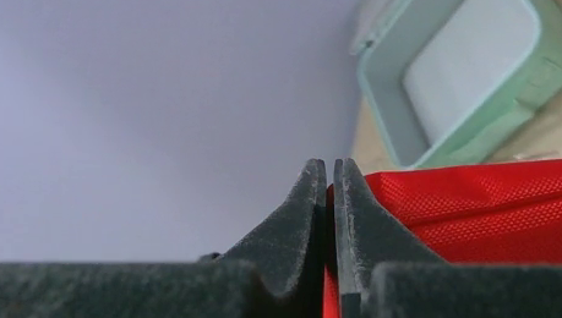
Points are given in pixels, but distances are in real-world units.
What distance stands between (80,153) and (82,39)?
6.01 inches

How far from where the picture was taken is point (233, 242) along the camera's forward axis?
2.758ft

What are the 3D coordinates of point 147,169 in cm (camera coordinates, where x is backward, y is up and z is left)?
(-77.9, -1.3, 18.6)

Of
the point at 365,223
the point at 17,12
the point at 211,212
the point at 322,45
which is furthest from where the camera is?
the point at 322,45

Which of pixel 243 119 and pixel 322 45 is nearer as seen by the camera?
pixel 243 119

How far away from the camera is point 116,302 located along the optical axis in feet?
0.114

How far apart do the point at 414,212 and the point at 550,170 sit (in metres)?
0.038

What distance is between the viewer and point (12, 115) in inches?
27.61

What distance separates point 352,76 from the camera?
926 millimetres

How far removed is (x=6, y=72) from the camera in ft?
2.283

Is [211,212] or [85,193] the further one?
[211,212]

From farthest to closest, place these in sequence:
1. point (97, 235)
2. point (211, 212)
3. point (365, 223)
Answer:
point (211, 212)
point (97, 235)
point (365, 223)

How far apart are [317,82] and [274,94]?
0.084 m

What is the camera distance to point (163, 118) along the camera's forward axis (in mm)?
786

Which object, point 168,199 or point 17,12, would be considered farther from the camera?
point 168,199

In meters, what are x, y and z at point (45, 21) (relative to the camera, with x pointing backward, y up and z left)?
(-0.712, 0.181, 0.304)

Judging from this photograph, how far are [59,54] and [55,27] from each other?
36mm

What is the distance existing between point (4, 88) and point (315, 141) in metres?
0.455

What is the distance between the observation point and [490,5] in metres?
0.661

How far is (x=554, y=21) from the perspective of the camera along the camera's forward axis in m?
0.515

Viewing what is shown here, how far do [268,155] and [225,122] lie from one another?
0.089 metres

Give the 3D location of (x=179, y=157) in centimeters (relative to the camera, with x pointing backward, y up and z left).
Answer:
(-79.8, 0.4, 14.6)

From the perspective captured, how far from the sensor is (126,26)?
2.481 feet
